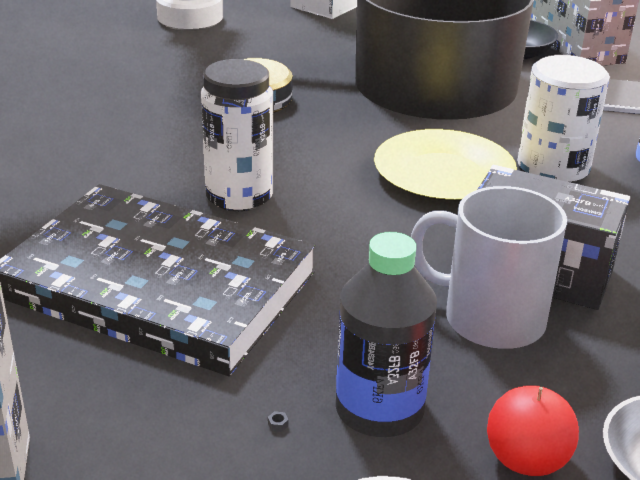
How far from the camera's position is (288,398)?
0.72 m

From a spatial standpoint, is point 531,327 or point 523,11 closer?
point 531,327

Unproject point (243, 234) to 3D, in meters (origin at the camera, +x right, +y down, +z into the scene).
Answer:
(-0.066, -0.005, 0.843)

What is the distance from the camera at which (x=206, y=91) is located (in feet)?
2.88

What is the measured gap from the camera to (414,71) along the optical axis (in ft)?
3.52

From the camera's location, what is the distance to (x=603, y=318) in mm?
805

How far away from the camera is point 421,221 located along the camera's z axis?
30.65 inches

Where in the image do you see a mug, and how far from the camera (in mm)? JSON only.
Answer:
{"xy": [499, 270], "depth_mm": 730}

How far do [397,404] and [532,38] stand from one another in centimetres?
75.0

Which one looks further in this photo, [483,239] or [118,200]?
[118,200]

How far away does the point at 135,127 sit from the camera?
106.4 centimetres

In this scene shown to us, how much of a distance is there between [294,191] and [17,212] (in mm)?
262

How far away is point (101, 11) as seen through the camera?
1.35 meters

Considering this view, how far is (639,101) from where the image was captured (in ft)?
3.71

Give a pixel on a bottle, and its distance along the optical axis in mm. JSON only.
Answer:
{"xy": [385, 341], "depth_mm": 638}

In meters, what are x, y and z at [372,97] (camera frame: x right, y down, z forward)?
(0.060, -0.164, 1.129)

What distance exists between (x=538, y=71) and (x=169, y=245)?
395 millimetres

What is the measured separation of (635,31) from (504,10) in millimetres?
258

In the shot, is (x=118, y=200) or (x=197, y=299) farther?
(x=118, y=200)
